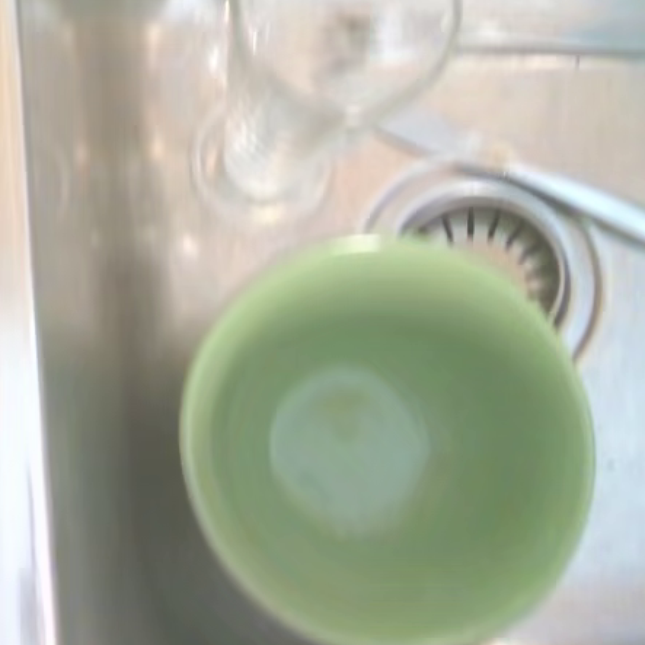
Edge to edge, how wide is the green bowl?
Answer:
My estimate is 15.7 centimetres.
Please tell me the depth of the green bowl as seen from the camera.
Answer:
Roughly 40.7 centimetres.
